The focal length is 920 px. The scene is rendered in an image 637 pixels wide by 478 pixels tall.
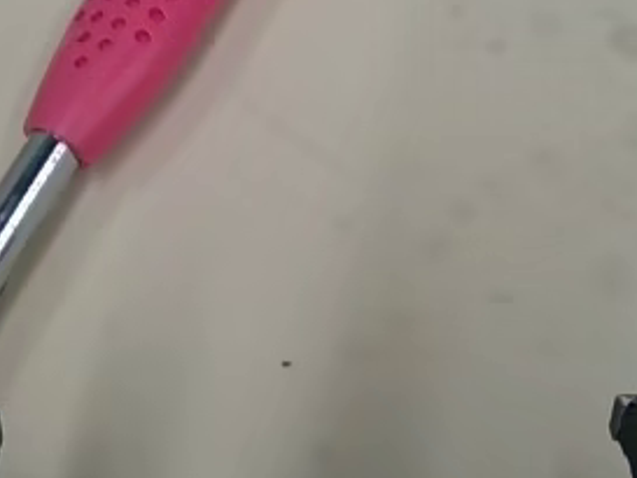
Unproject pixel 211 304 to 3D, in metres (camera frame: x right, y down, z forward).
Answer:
(-0.018, 0.011, 0.155)

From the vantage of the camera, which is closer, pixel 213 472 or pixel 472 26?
pixel 213 472

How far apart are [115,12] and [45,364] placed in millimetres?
62

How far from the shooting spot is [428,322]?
0.493 feet

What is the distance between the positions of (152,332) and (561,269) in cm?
6.8

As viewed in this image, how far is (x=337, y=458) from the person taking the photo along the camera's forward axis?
14.2 cm

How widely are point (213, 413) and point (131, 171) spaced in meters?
0.05

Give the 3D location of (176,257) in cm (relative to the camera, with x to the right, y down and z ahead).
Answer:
(-2.5, 0.3, 16.0)

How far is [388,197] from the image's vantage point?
160 millimetres

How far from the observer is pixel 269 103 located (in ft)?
0.56

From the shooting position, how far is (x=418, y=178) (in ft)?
0.53

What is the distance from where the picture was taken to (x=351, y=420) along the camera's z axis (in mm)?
144

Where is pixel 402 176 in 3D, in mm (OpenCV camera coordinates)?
(14, -10, 162)

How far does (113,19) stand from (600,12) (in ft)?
0.28

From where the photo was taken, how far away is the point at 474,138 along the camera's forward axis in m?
0.16

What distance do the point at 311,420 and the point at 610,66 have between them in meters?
0.08

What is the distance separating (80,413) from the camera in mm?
148

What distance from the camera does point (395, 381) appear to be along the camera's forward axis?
14.6 centimetres

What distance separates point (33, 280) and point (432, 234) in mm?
69
